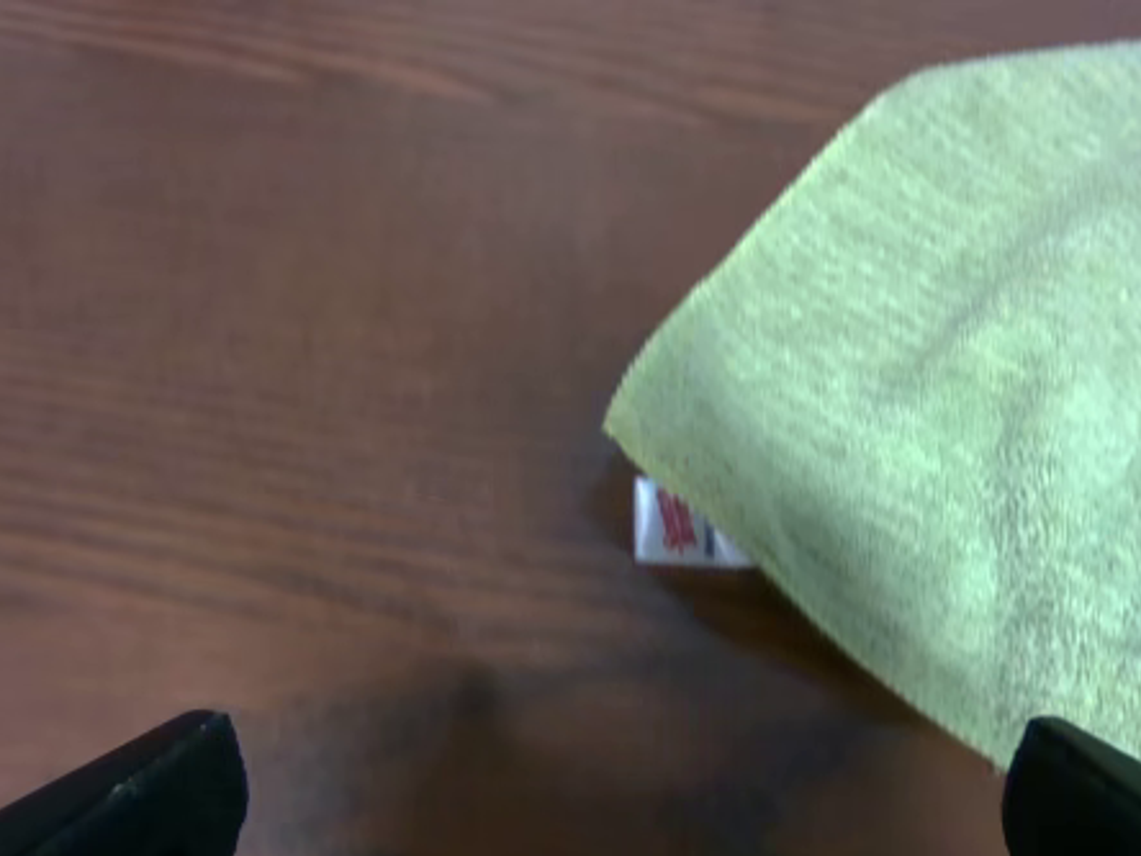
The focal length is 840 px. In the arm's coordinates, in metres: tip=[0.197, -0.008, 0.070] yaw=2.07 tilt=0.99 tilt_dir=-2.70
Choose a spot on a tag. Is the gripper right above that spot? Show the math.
Tag: pixel (677, 538)
Going straight down, the gripper lands at: (571, 841)
Offset right in the picture ≈ 0.022 m
Offset up in the picture ≈ 0.068 m
Picture right, in the arm's axes = (cos(yaw), sin(yaw)) = (cos(2.07), sin(2.07)) = (-0.479, 0.878)
Picture up, in the arm's axes = (-sin(yaw), cos(yaw)) = (-0.878, -0.479)
Move = offset right × picture right + offset up × picture up = 0.022 × (-0.479, 0.878) + 0.068 × (-0.878, -0.479) = (-0.070, -0.013) m
Goal = tip + move = (0.197, -0.008) + (-0.070, -0.013) = (0.127, -0.021) m
Length of the move = √((-0.070)² + (-0.013)²) = 0.071 m
Lined up (within 0.02 m)? 0.071 ≥ 0.02, so no
